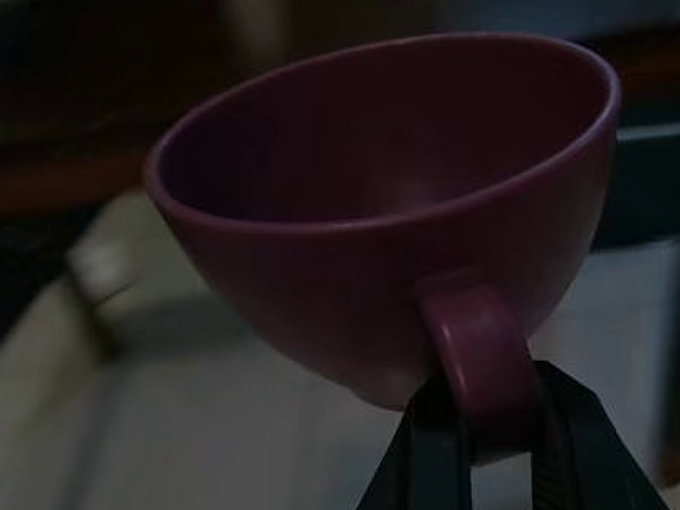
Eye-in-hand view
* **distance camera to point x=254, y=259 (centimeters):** 9.8
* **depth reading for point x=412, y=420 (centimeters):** 8.5
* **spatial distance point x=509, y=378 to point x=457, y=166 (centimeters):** 8.9
